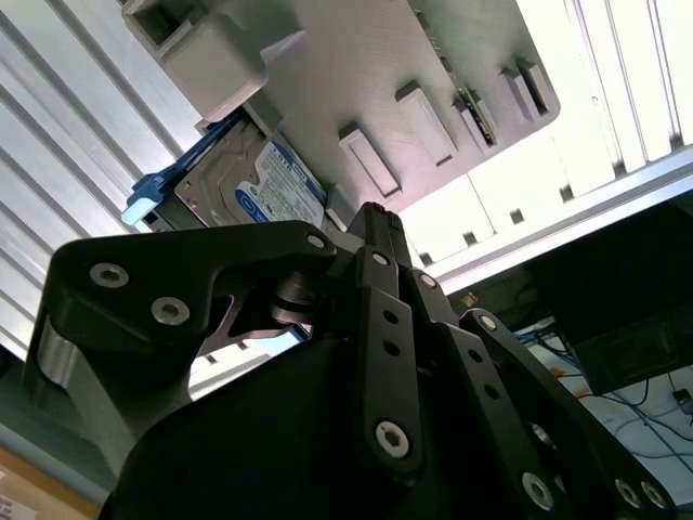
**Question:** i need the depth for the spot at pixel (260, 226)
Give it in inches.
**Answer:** 4.2 inches

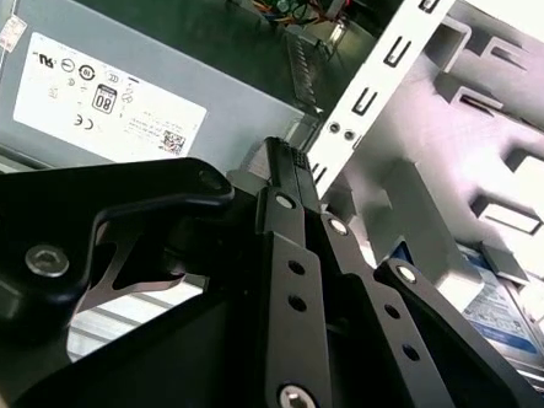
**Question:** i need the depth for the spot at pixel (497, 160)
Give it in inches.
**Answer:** 15.6 inches

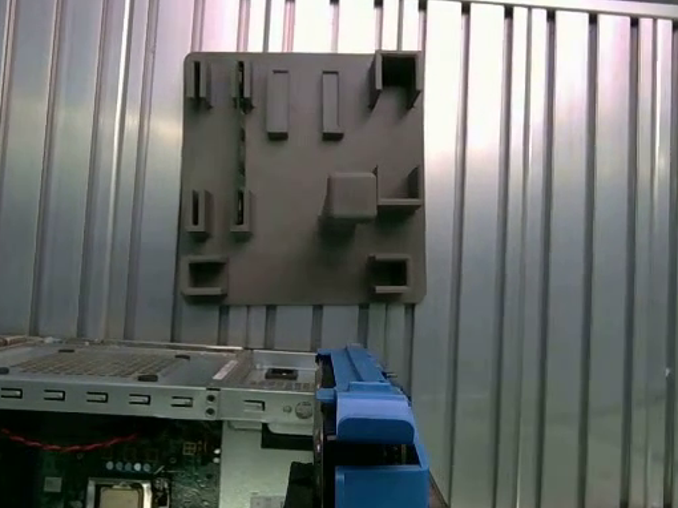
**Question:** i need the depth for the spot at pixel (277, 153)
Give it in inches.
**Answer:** 17.7 inches

